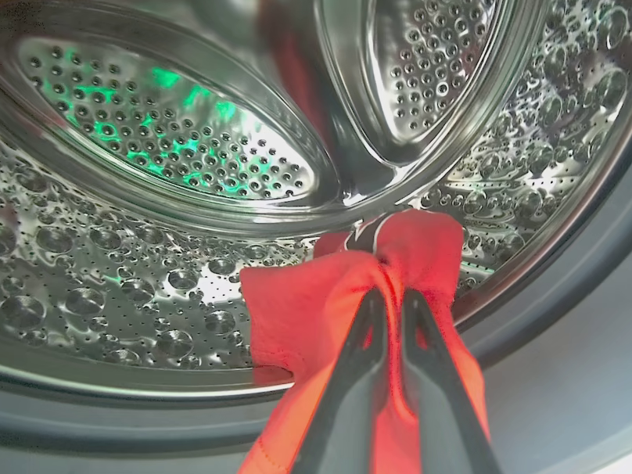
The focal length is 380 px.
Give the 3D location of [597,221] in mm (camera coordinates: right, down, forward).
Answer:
(111, -7, 135)

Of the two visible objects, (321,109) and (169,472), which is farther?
(321,109)

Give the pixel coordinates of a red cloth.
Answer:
(296,310)

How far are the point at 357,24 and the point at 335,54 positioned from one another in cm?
3.3

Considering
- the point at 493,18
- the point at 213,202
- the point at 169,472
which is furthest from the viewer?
the point at 213,202

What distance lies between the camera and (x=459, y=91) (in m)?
0.377

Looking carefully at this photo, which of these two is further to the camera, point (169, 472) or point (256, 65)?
point (256, 65)

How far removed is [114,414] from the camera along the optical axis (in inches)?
7.85

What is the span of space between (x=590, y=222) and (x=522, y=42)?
0.826ft

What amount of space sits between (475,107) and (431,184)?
0.288ft

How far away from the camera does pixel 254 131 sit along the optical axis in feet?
1.390

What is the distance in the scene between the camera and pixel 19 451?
0.562 ft

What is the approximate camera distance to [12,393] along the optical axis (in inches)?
7.36

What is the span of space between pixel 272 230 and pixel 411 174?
171 mm

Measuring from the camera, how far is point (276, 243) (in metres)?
0.444

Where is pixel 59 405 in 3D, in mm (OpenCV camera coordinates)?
(-118, 78, 193)

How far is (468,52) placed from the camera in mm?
356

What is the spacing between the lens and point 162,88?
0.399m
